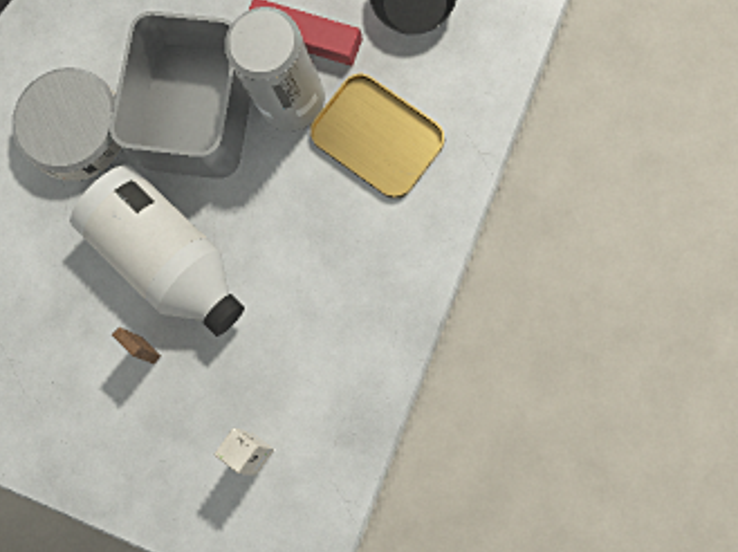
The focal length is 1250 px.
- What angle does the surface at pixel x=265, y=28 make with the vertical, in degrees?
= 90
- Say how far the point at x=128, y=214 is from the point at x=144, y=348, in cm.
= 9.8
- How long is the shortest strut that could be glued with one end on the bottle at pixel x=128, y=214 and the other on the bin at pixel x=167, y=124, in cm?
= 0.6
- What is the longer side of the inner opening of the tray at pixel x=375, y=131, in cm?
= 9.0
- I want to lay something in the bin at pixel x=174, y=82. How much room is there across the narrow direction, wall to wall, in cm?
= 7.9
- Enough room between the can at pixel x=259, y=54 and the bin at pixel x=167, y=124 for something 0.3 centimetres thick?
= Yep.
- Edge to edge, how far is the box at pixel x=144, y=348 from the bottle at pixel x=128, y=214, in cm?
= 2.5
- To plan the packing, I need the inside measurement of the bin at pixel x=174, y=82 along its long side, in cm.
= 10.1
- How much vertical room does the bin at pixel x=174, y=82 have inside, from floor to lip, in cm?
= 6.4
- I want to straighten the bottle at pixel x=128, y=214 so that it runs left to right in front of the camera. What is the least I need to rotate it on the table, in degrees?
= 44
